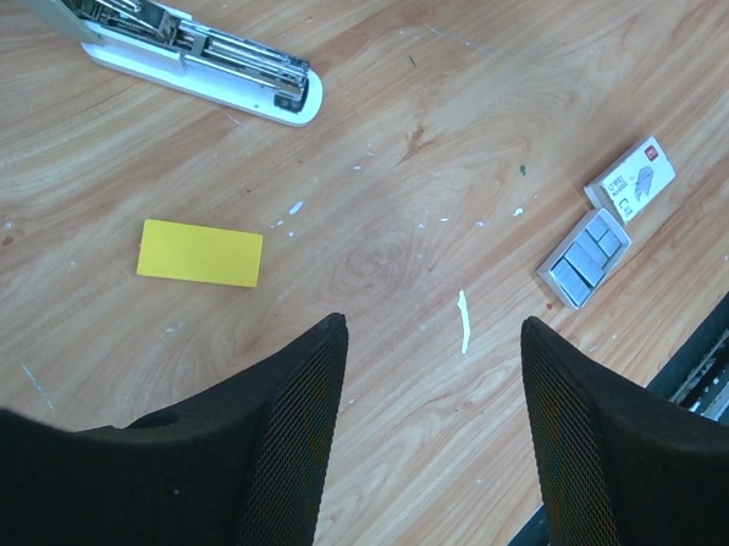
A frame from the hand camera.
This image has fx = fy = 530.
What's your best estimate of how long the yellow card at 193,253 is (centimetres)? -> 4.9 centimeters.
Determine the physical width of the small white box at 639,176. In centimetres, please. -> 3.1 centimeters.
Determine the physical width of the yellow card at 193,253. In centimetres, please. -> 2.4 centimeters.
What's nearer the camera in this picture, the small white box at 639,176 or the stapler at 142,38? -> The stapler.
